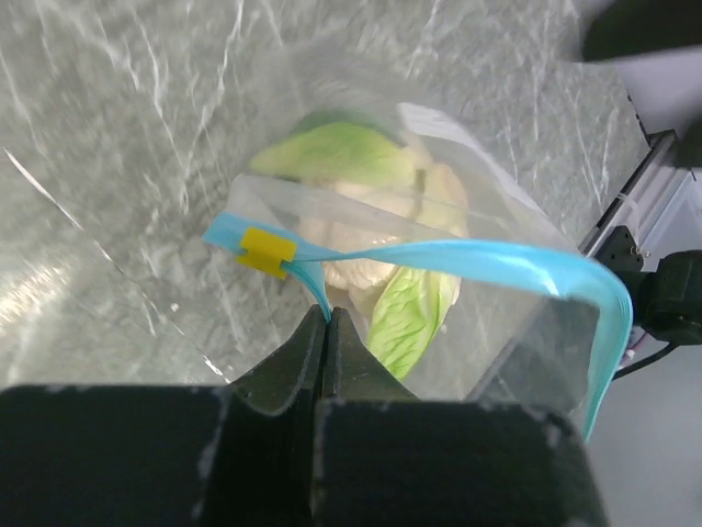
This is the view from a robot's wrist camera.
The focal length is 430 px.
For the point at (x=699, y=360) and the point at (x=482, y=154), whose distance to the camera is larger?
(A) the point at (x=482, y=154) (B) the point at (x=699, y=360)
B
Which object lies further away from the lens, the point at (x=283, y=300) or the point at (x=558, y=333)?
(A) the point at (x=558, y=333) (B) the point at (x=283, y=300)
A
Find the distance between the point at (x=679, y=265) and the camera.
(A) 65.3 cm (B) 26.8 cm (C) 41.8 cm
C
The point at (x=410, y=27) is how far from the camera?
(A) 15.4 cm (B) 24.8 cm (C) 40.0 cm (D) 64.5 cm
C
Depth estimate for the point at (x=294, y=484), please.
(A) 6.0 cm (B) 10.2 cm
A
